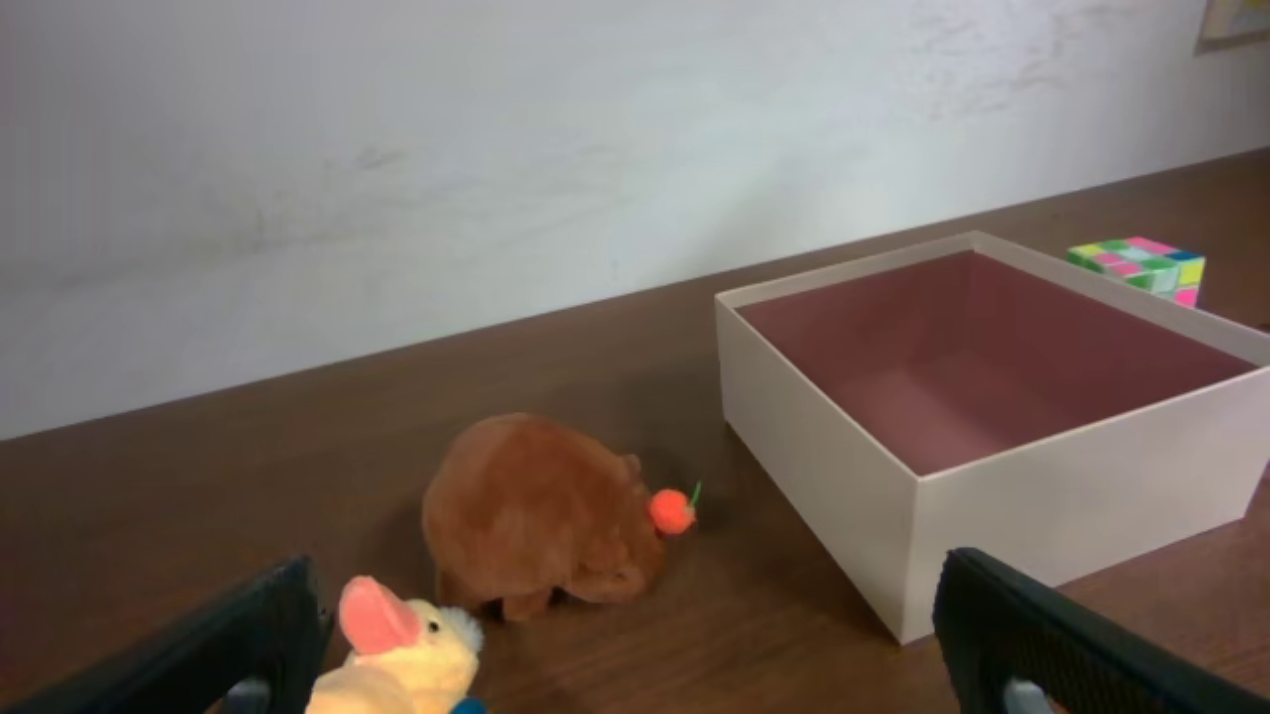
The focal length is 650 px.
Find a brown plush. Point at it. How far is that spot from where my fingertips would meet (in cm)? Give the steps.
Where the fingertips would meet: at (631, 586), depth ≈ 9.5 cm
Brown plush: at (536, 498), depth ≈ 28.3 cm
Forward = object depth - fingertip depth = 28.3 - 9.5 = 18.8 cm
Right of the fingertips ≈ -4.3 cm
Down from the fingertips ≈ 2.8 cm
Straight-line distance = sqrt(forward^2 + right^2 + down^2) = sqrt(18.8^2 + (-4.3)^2 + 2.8^2) = 19.5 cm
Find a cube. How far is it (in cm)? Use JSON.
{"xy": [1140, 260], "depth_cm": 44.2}
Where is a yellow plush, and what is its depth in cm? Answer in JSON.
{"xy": [407, 671], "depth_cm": 24.1}
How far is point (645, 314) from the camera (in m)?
0.60
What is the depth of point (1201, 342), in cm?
30.8
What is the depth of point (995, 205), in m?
0.72
